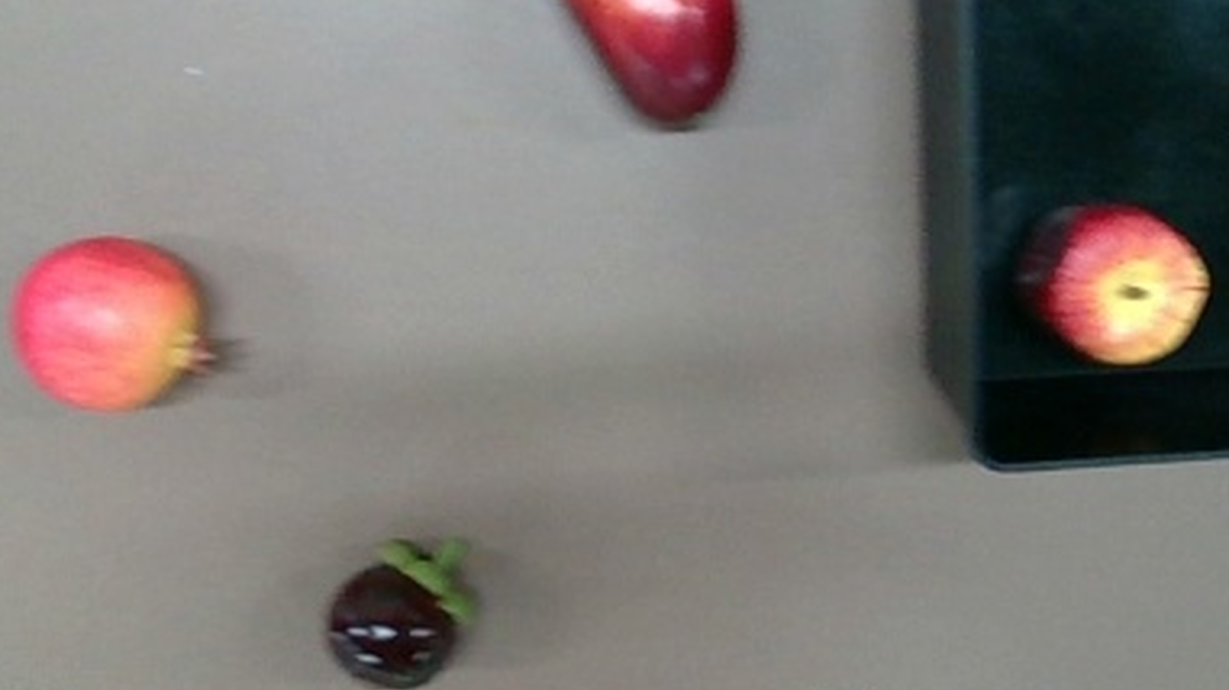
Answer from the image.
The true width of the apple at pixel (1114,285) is 3 in.
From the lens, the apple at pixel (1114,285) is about 20 in away.
